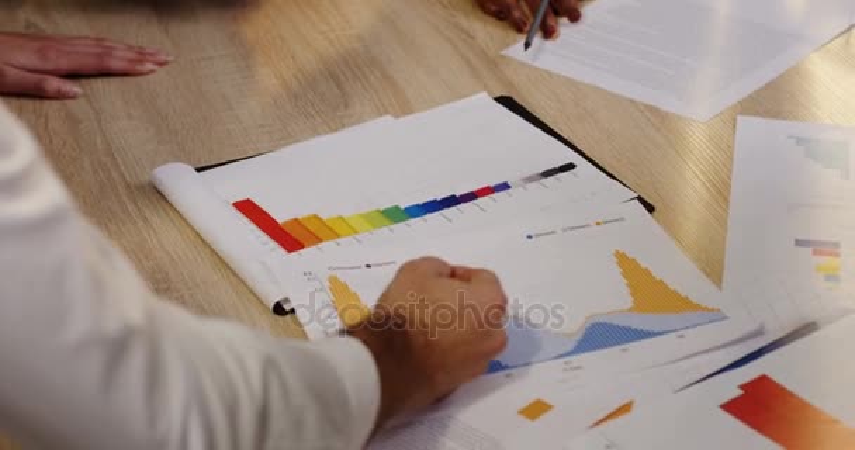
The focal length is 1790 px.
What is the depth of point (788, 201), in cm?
113.5
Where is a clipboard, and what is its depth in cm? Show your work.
Location: (525, 117)
Edges: (196, 168), (651, 206)
Size in pixels = sqrt((651 - 196)^2 + (206 - 168)^2) = 457 px
Real size ≈ 31.0 cm
Depth = focal length * real size / size in pixels = 1790 * 31.0 / 457 = 121.4 cm
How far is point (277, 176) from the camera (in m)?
1.137
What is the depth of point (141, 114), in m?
1.205
